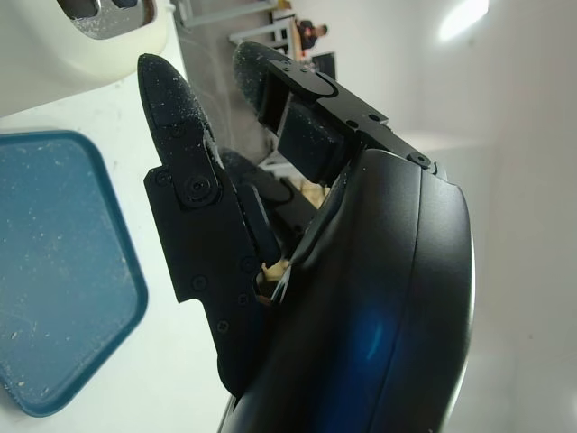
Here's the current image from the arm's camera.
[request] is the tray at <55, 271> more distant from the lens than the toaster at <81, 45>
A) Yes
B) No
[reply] A
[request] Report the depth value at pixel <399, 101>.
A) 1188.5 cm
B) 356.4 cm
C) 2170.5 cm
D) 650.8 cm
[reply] B
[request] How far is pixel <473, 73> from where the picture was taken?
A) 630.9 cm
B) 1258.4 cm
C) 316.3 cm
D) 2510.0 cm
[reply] C
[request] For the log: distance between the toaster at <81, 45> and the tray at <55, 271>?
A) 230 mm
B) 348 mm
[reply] A
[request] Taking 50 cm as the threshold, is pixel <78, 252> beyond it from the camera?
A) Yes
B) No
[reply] B
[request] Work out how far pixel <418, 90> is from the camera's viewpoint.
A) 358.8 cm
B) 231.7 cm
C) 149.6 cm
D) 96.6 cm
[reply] A
